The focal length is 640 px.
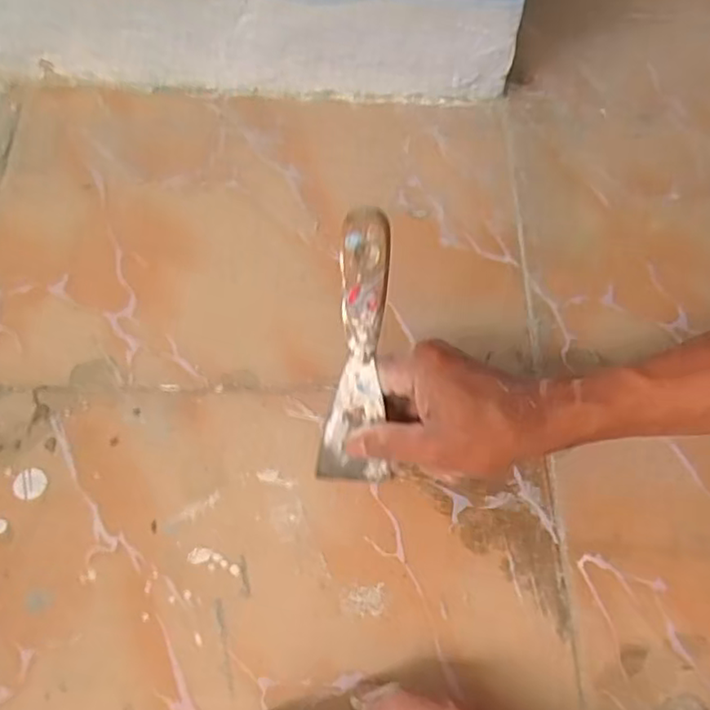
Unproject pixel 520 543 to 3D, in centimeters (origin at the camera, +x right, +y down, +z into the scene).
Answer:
(10.3, 11.7, 39.8)

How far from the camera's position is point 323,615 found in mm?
375

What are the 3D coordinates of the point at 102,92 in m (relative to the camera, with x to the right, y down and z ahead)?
(-0.212, -0.220, 0.541)

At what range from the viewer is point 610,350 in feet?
1.516

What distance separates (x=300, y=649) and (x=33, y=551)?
0.170 m

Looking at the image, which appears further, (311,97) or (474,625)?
(311,97)

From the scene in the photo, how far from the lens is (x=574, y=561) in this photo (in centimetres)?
39.5

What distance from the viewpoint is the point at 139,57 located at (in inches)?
20.77

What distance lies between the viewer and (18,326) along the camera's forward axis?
450mm

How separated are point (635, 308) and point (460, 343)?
5.40 inches

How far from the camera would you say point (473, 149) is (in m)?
0.536

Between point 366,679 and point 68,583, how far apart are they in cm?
18.3

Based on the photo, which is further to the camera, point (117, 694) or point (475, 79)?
point (475, 79)

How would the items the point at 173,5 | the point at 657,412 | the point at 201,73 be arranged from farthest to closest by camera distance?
the point at 201,73, the point at 173,5, the point at 657,412

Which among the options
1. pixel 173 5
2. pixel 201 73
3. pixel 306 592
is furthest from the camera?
pixel 201 73

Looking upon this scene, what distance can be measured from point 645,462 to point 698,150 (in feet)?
0.980

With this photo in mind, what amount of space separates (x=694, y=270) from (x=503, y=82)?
224 mm

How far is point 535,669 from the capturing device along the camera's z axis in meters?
0.368

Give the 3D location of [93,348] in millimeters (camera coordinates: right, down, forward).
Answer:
(-181, -4, 443)

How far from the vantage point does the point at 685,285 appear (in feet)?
1.614

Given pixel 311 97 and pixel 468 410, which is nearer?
pixel 468 410

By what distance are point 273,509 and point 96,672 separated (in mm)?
131

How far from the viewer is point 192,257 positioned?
0.485 meters
